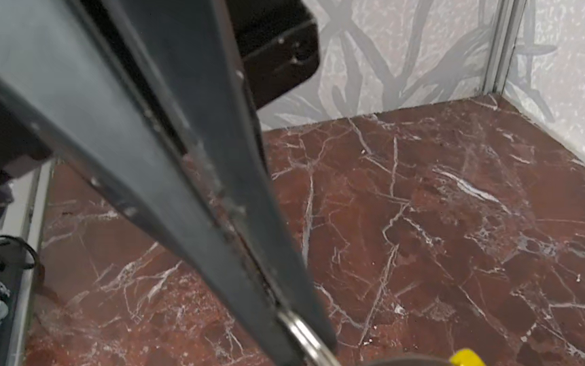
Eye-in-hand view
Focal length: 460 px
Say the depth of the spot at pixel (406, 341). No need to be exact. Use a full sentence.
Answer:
The range from the camera to the spot at pixel (406, 341) is 0.41 m.
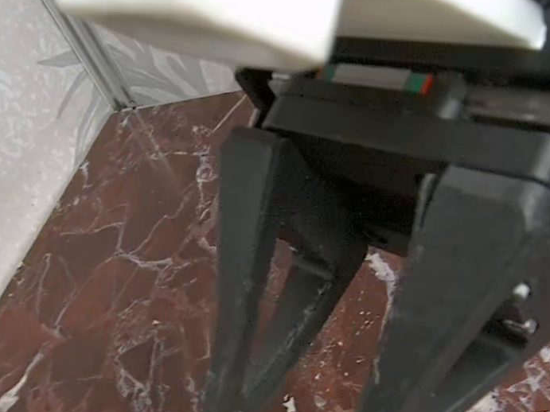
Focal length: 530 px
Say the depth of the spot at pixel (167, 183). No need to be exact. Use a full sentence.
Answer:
The range from the camera to the spot at pixel (167, 183) is 0.64 m.
